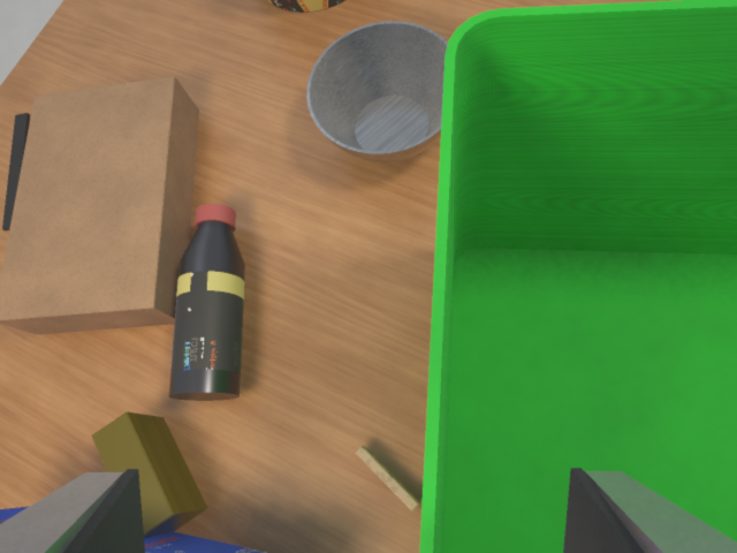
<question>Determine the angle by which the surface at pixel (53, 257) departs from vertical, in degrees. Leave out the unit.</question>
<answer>90</answer>
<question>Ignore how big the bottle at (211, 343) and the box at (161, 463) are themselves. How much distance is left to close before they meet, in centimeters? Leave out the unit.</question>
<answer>2.0</answer>
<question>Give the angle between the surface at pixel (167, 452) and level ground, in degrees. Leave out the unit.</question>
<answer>90</answer>
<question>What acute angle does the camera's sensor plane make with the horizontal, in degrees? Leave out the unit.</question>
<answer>20</answer>
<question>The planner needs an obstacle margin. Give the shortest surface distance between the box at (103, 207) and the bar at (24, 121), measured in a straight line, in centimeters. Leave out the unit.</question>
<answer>3.5</answer>
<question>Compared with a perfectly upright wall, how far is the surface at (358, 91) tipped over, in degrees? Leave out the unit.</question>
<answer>33</answer>
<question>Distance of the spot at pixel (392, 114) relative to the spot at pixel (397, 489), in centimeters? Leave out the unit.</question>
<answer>28.9</answer>
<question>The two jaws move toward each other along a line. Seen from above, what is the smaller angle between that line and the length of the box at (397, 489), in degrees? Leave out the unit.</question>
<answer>44</answer>
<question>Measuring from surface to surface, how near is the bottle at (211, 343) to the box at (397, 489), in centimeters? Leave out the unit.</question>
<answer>9.0</answer>
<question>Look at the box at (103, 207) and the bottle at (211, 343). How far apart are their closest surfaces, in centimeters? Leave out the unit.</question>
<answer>0.8</answer>
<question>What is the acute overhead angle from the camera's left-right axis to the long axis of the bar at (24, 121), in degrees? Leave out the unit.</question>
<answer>83</answer>
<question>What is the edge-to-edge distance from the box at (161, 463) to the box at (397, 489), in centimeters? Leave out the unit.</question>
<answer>11.1</answer>
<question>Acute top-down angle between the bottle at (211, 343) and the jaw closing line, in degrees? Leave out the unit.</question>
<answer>88</answer>
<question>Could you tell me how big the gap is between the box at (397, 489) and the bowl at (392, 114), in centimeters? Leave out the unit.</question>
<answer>19.8</answer>
